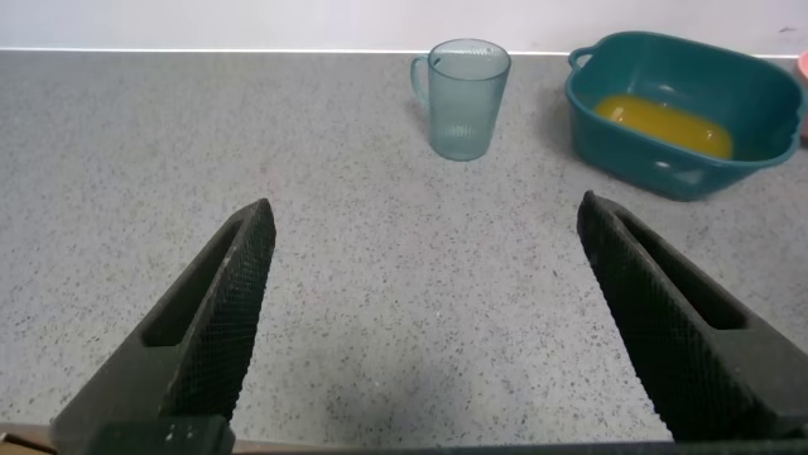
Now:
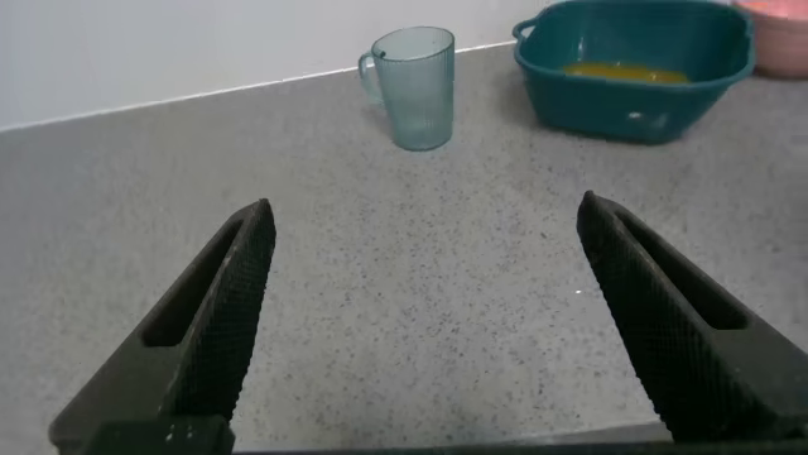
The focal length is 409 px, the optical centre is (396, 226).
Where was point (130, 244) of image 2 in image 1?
[171, 204]
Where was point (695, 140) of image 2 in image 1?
[719, 203]
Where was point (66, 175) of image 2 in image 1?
[112, 116]
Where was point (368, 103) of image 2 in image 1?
[411, 96]
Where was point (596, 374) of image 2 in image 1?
[575, 416]
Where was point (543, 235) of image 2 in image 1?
[555, 273]
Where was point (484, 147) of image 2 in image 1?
[516, 168]
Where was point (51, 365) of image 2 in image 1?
[97, 310]
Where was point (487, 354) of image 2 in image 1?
[484, 378]
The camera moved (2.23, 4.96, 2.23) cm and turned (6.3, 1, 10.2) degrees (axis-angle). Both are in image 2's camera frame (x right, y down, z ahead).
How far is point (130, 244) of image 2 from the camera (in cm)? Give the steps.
In image 1: (171, 204)
Lens distortion: small
With the camera's turn undone = (171, 204) rotated by (-6.3, -1, -10.2) degrees = (164, 290)
Shift in y = 290 - 244 = 46 px
Pixels from centre = 290 - 226 = 64 px
Depth = (focal length * move down - pixels from centre * move ahead) / shift = (409 * 4.96 - 64 * 2.23) / 46 = (2028.64 - 142.72) / 46 = 1885.92 / 46 = 41.0 cm
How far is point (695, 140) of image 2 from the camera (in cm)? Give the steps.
In image 1: (719, 203)
Lens distortion: small
With the camera's turn undone = (719, 203) rotated by (-6.3, -1, -10.2) degrees = (700, 193)
Shift in y = 193 - 140 = 53 px
Pixels from centre = 193 - 226 = -33 px
Depth = (focal length * move down - pixels from centre * move ahead) / shift = (409 * 4.96 - (-33) * 2.23) / 53 = (2028.64 - (-73.59)) / 53 = 2102.23 / 53 = 39.7 cm
